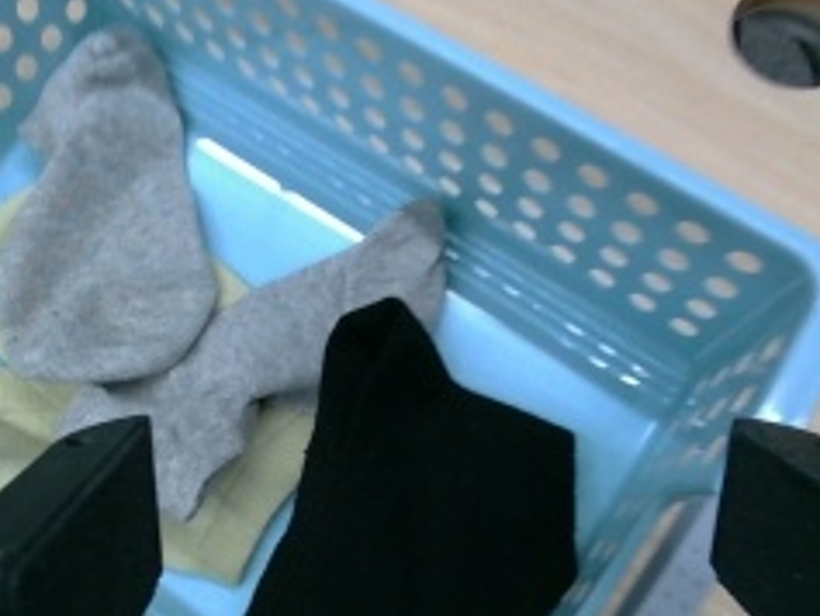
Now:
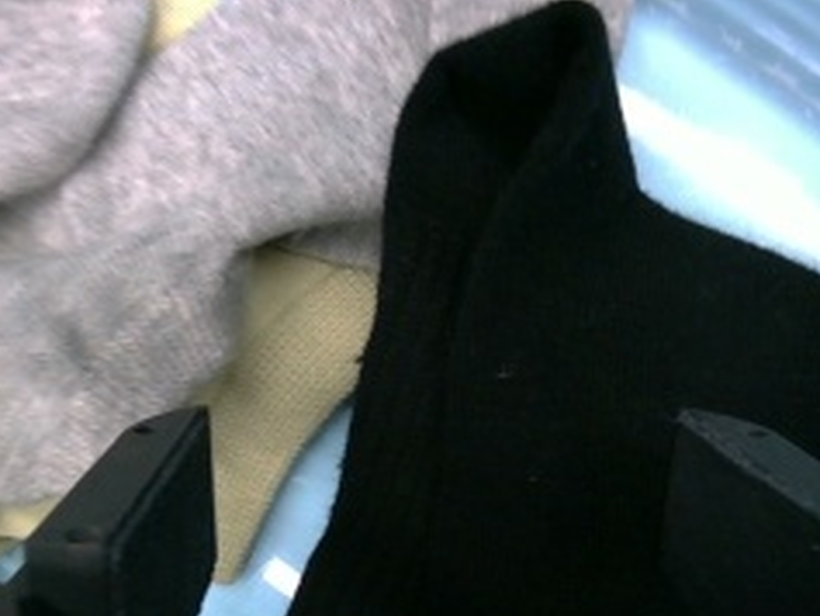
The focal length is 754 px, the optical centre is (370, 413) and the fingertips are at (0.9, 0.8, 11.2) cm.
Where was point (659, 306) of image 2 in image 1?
[452, 429]
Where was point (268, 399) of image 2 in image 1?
[262, 480]
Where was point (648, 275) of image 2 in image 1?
[447, 415]
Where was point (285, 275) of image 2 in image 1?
[273, 417]
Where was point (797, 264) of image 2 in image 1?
[526, 413]
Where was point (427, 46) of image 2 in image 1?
[343, 312]
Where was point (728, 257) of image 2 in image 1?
[488, 408]
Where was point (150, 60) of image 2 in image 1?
[215, 316]
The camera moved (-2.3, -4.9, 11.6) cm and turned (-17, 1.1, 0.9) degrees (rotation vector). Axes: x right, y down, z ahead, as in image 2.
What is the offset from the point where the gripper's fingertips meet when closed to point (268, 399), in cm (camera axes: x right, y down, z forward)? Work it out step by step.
Match in image 1: (262, 480)
Lens distortion: small
Corrected for the turn = (262, 480) rotated by (17, -1.1, -0.9) degrees = (244, 256)
Parallax in y = 256 - 399 = -143 px
Pixels from centre = 256 - 413 = -157 px
Depth = (focal length * move down - pixels from centre * move ahead) / parallax = (754 * (-4.9) - (-157) * 11.6) / (-143) = (-3694.6 - (-1821.2)) / (-143) = -1873.4 / (-143) = 13.1 cm
Right of the camera = (x - centre x) * depth / focal length = (268 - 370) * 13.1 / 754 = -1.8 cm
Down from the camera = (y - centre y) * depth / focal length = (399 - 413) * 13.1 / 754 = -0.2 cm
Offset = (right, down, depth) - fingertips = (-1.8, -0.2, 13.1) - (0.9, 0.8, 11.2) = (-2.7, -1.0, 1.9) cm
Would the fingertips close on that exact spot? no
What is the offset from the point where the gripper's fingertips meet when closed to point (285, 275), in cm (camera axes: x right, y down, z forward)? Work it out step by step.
Match in image 1: (273, 417)
Lens distortion: small
Corrected for the turn = (273, 417) rotated by (17, -1.1, -0.9) degrees = (252, 188)
Parallax in y = 188 - 275 = -87 px
Pixels from centre = 188 - 413 = -225 px
Depth = (focal length * move down - pixels from centre * move ahead) / parallax = (754 * (-4.9) - (-225) * 11.6) / (-87) = (-3694.6 - (-2610)) / (-87) = -1084.6 / (-87) = 12.5 cm
Right of the camera = (x - centre x) * depth / focal length = (285 - 370) * 12.5 / 754 = -1.4 cm
Down from the camera = (y - centre y) * depth / focal length = (275 - 413) * 12.5 / 754 = -2.3 cm
Offset = (right, down, depth) - fingertips = (-1.4, -2.3, 12.5) - (0.9, 0.8, 11.2) = (-2.3, -3.1, 1.3) cm
Would the fingertips close on that exact spot? no
